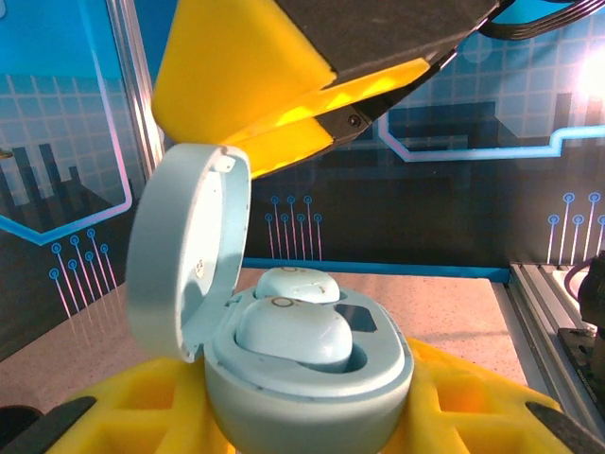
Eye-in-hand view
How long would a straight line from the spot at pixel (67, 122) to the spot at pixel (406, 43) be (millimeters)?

Somewhere around 728 millimeters.

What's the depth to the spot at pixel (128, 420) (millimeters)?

Close to 58 millimeters.

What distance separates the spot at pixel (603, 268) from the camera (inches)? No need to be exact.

13 inches or so.

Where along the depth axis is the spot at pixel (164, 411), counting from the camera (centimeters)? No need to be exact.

Estimated at 6 centimeters.

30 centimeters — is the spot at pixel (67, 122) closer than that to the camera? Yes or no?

no

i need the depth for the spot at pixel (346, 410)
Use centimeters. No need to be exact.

Close to 6 centimeters.

